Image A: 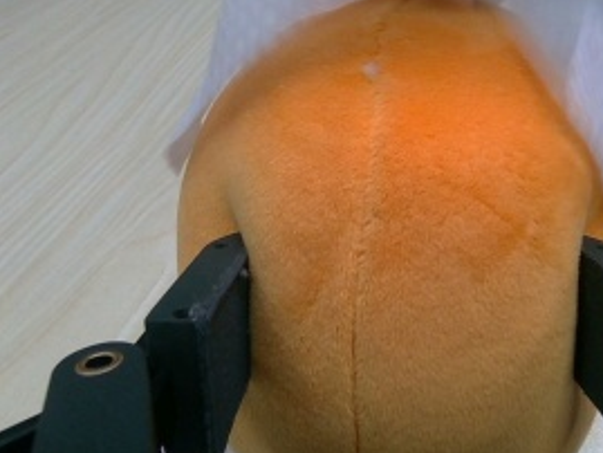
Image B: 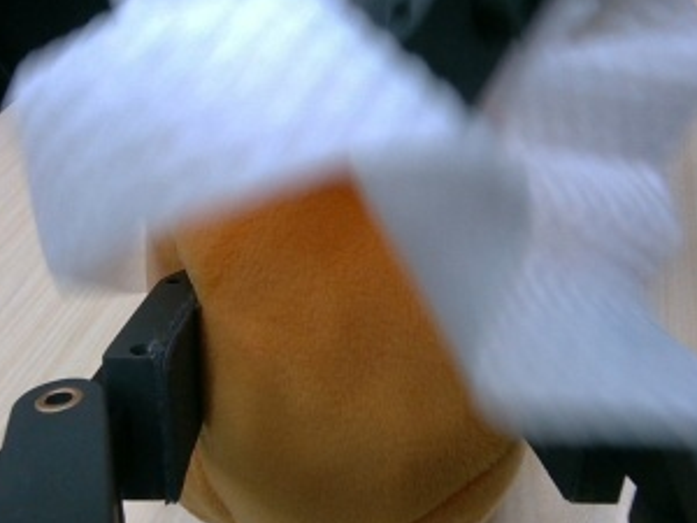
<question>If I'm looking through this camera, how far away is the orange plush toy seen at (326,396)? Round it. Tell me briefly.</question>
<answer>About 3 inches.</answer>
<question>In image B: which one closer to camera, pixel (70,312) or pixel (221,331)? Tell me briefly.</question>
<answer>The closer one is pixel (221,331).</answer>
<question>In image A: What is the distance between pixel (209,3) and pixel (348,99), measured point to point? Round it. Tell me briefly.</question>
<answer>The distance is about 14 inches.</answer>
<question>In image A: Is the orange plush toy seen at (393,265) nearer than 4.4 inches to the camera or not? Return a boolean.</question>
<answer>True</answer>
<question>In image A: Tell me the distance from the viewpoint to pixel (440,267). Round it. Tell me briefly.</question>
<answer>Maybe 3 inches.</answer>
